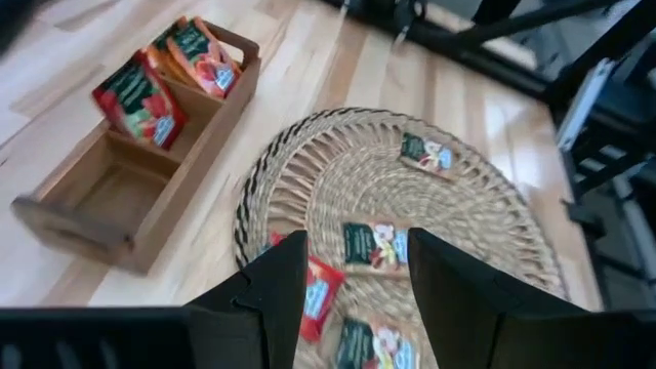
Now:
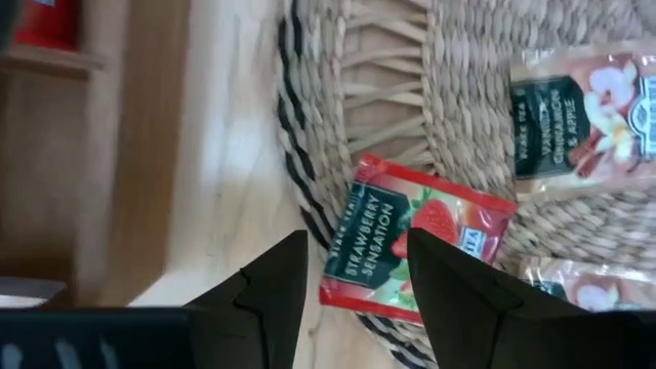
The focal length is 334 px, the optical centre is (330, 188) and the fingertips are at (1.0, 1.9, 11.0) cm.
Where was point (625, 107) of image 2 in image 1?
[390, 240]
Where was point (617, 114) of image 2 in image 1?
[387, 242]
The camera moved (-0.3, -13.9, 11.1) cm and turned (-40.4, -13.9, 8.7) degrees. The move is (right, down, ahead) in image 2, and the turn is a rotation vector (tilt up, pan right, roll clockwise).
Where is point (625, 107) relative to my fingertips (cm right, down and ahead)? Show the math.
In image 1: (390, 240)
Lens distortion: small
Without the rotation = (390, 240) rotated by (40.4, 13.9, -8.7) degrees = (490, -46)
Disparity in y = -46 - 107 = -153 px
Pixels from centre = -46 - 188 = -234 px
Depth = (focal length * move down - pixels from centre * move ahead) / disparity = (334 * (-13.9) - (-234) * 11.1) / (-153) = (-4642.6 - (-2597.4)) / (-153) = -2045.2 / (-153) = 13.4 cm
Right of the camera ~ 12.1 cm
Down from the camera ~ -3.3 cm
From the fingertips = (right, down, depth) - fingertips = (12.1, -3.3, 13.4) - (1.0, 1.9, 11.0) = (11.1, -5.2, 2.4) cm
If I closed now, would that point be between the fingertips? no
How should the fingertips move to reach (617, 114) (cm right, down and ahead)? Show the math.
In image 1: (387, 242)
Lens distortion: small
Without the rotation = (387, 242) rotated by (40.4, 13.9, -8.7) degrees = (486, -42)
Disparity in y = -42 - 114 = -156 px
Pixels from centre = -42 - 188 = -230 px
Depth = (focal length * move down - pixels from centre * move ahead) / disparity = (334 * (-13.9) - (-230) * 11.1) / (-156) = (-4642.6 - (-2553)) / (-156) = -2089.6 / (-156) = 13.4 cm
Right of the camera ~ 11.7 cm
Down from the camera ~ -3.0 cm
From the fingertips = (right, down, depth) - fingertips = (11.7, -3.0, 13.4) - (1.0, 1.9, 11.0) = (10.7, -4.9, 2.4) cm
If I closed now, would that point be between the fingertips? no
